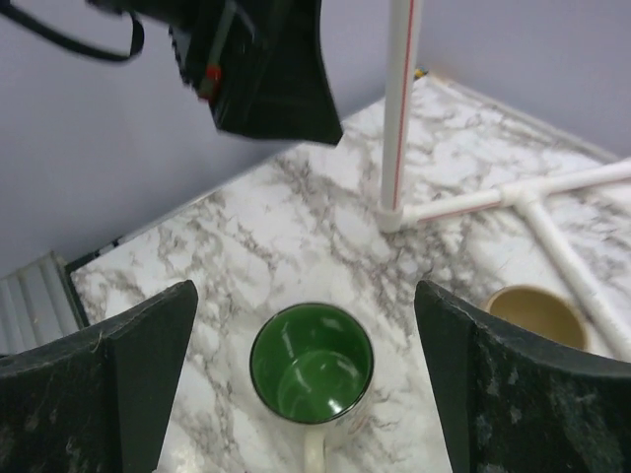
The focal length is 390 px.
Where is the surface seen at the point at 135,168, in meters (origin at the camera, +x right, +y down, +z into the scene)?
(-0.262, -0.102, 0.551)

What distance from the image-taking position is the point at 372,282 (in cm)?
48.2

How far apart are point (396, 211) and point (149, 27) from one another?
0.369 meters

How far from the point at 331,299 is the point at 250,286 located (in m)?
0.106

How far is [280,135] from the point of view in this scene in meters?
0.220

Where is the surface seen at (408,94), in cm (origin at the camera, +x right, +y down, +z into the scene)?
(8.3, -13.4, 35.6)

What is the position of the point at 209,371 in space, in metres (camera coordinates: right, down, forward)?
(-0.122, 0.149, 0.432)

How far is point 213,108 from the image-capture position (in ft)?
0.667

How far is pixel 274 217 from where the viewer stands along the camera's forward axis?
563 mm

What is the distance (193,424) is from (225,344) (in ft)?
0.292

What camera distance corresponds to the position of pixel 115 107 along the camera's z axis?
48.5 cm

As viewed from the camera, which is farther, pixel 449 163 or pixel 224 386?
pixel 449 163

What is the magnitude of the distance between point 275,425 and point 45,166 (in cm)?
41.8

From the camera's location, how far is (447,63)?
741 millimetres

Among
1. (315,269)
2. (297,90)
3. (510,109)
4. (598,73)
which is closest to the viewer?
(297,90)

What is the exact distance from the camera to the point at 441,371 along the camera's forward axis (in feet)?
0.406

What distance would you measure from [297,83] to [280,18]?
4.0 cm

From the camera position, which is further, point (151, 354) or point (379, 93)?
point (379, 93)

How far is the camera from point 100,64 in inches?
17.52

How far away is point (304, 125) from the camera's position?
0.223m

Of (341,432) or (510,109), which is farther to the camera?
(510,109)

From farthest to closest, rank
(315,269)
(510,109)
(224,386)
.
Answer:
(510,109), (315,269), (224,386)

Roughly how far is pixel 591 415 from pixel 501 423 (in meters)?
0.031
